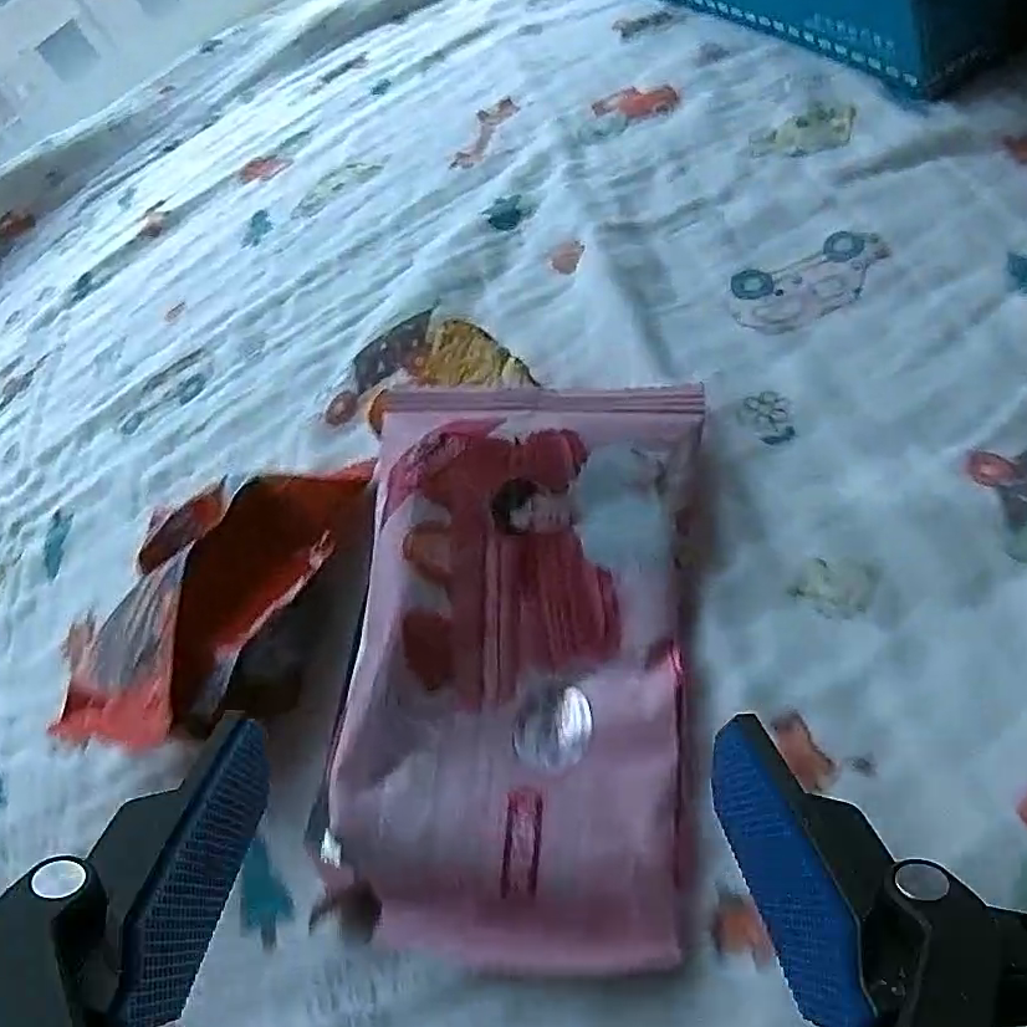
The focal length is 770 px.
What does the pink wrapper at (x=529, y=670) measure across in centimetres?
=> 6.9 cm
Which object, the orange wrapper at (x=224, y=596) or the pink wrapper at (x=529, y=670), has more distance to the camera?
=> the orange wrapper
Length of the straight line joining the pink wrapper at (x=529, y=670) and the orange wrapper at (x=224, y=596) in centimetres?
=> 7.9 cm
